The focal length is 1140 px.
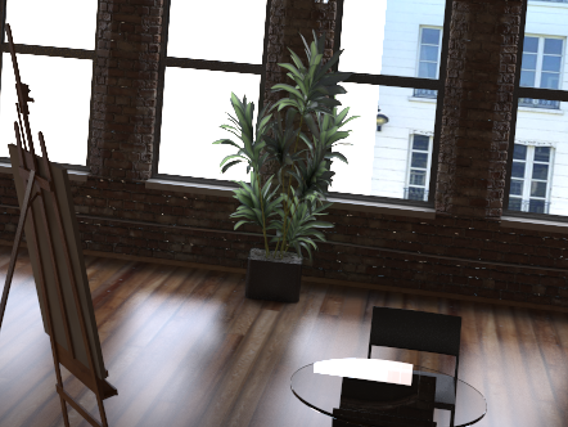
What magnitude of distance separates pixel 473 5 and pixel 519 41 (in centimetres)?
50

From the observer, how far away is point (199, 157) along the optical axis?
970 cm

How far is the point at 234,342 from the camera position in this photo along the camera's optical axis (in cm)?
779

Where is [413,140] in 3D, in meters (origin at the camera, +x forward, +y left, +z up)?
(9.44, -1.06, 0.60)

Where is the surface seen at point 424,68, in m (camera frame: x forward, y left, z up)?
(9.35, -1.15, 1.19)

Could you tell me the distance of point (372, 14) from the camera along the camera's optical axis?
9322 millimetres

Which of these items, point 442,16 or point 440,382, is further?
point 442,16

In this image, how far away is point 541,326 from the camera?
8.89m

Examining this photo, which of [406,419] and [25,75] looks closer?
[406,419]

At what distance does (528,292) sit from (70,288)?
5220mm

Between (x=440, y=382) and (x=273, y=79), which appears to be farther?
(x=273, y=79)

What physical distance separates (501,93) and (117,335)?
12.0 ft

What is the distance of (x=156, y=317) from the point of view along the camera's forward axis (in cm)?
820

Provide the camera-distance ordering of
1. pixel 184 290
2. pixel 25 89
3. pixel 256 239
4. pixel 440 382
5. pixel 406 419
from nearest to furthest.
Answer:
1. pixel 406 419
2. pixel 440 382
3. pixel 25 89
4. pixel 184 290
5. pixel 256 239

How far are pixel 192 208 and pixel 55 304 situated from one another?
14.3 ft

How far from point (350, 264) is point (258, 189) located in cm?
109

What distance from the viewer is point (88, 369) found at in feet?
16.8

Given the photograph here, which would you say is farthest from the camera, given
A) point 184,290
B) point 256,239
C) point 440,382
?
point 256,239

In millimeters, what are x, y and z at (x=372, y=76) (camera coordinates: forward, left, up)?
(9374, -726, 1127)

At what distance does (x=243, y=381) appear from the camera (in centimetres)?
707

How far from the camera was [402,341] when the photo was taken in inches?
206

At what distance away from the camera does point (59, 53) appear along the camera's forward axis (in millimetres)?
9681

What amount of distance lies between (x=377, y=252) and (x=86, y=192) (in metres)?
2.50
